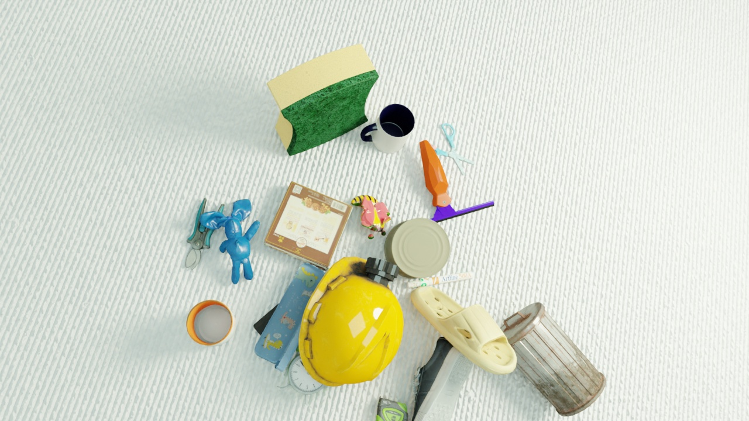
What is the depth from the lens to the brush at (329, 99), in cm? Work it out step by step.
Edges: (277, 120), (378, 75)
True span parallel to the image plane ≈ 22.5 cm
Span in pixels = sqrt((378 - 277)^2 + (120 - 75)^2) = 111 px
Focal length ≈ 540 px
Depth = focal length * true span / span in pixels = 540 * 22.5 / 111 = 109.5 cm
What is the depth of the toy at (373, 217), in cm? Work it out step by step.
Edges: (351, 200), (389, 220)
True span parallel to the image plane ≈ 9.3 cm
Span in pixels = sqrt((389 - 351)^2 + (220 - 200)^2) = 43 px
Depth = focal length * true span / span in pixels = 540 * 9.3 / 43 = 116.8 cm
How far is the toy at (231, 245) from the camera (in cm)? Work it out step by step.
Edges: (219, 211), (249, 280)
True span parallel to the image plane ≈ 15.2 cm
Span in pixels = sqrt((249 - 219)^2 + (280 - 211)^2) = 75 px
Depth = focal length * true span / span in pixels = 540 * 15.2 / 75 = 109.4 cm
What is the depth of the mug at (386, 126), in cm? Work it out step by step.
Edges: (403, 105), (376, 149)
True span parallel to the image plane ≈ 11.3 cm
Span in pixels = sqrt((403 - 376)^2 + (149 - 105)^2) = 52 px
Depth = focal length * true span / span in pixels = 540 * 11.3 / 52 = 117.3 cm
